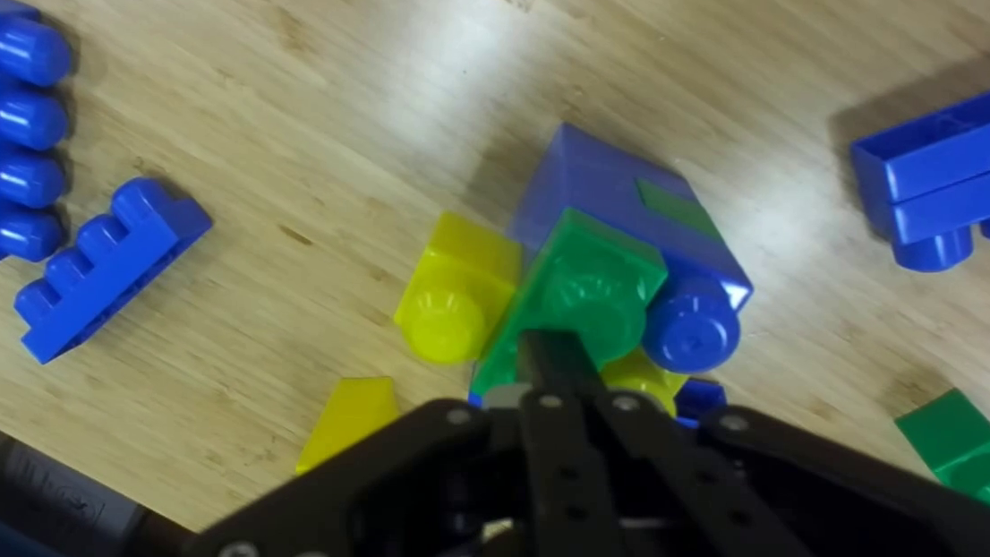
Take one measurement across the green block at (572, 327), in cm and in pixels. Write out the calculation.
Physical size ≈ 3.3 cm
Endpoints: (513, 296), (627, 356)
Apparent size = √((627 - 513)² + (356 - 296)²) = 129 px
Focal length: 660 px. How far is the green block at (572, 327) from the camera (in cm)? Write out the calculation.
Distance from the camera = focal length × physical size / apparent size = 660 × 3.3 / 129 = 16.9 cm
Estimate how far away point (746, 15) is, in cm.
25.7
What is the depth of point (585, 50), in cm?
27.2
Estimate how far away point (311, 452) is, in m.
0.31
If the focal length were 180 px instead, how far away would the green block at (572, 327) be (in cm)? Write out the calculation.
Distance from the camera = focal length × physical size / apparent size = 180 × 3.3 / 129 = 4.6 cm
